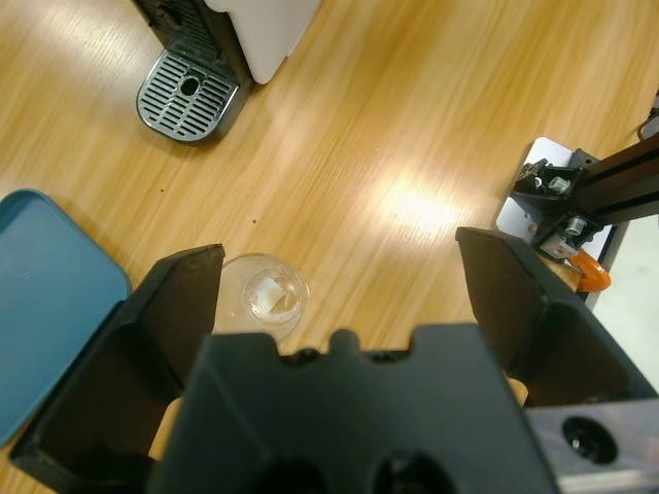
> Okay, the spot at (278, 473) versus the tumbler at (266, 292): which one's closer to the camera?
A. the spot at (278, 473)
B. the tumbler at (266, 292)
A
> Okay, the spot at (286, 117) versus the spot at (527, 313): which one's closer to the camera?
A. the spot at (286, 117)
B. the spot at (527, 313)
B
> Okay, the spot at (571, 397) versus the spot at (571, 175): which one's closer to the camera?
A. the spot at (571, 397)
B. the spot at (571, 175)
A
